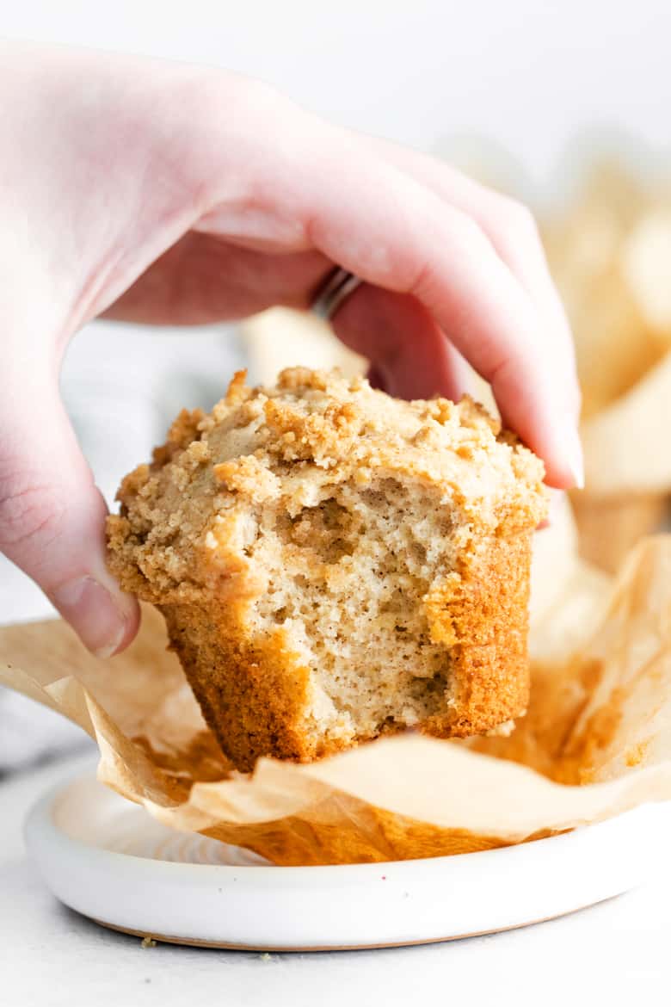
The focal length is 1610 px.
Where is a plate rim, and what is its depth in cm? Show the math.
Pixel: (290, 871)
Edges: (23, 836), (647, 811)
Span in pixels = √((647 − 23)² + (836 − 811)²) = 625 px
Real span ≈ 10.7 cm
Distance = focal length × real span / span in pixels = 1610 × 10.7 / 625 = 27.6 cm
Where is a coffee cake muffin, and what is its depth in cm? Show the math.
Pixel: (337, 564)
Edges: (113, 515), (524, 609)
Span in pixels = √((524 − 113)² + (609 − 515)²) = 422 px
Real span ≈ 7.3 cm
Distance = focal length × real span / span in pixels = 1610 × 7.3 / 422 = 27.9 cm
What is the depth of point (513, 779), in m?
0.248
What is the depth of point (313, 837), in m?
0.278
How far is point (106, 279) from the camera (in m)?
0.302
